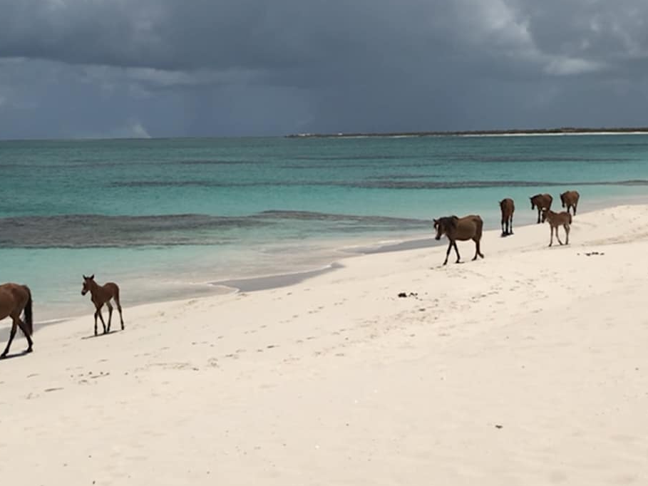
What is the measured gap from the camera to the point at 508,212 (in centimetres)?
2539

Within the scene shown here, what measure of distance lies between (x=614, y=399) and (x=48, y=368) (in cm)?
790

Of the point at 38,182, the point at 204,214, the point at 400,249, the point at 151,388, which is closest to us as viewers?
the point at 151,388

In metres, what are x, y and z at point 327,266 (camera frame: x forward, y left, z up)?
(21.19, -0.10, -0.66)

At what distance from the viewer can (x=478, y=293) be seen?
1407 centimetres

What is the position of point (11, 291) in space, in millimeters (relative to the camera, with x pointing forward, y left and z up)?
(13092, 5355, -838)

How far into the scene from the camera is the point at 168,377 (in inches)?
385

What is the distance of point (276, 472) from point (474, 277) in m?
9.72

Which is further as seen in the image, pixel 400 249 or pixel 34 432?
pixel 400 249

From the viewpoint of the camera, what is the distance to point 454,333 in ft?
37.0

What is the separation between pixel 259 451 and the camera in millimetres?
6715

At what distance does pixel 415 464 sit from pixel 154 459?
2.26 metres

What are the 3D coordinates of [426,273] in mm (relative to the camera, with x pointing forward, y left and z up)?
(16243, -2152, -651)

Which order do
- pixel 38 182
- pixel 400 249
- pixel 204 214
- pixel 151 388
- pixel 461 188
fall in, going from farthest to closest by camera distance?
pixel 38 182
pixel 461 188
pixel 204 214
pixel 400 249
pixel 151 388

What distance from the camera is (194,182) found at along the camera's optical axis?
64.6 meters

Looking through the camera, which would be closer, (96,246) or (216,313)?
(216,313)

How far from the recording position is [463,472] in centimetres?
596

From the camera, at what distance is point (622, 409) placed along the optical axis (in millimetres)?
7095

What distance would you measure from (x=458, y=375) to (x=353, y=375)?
50.1 inches

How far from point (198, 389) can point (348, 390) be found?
1835 millimetres

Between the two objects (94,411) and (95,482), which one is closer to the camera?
(95,482)

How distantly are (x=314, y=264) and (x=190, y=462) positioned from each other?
15328 mm

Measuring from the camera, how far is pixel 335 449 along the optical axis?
6.65 m
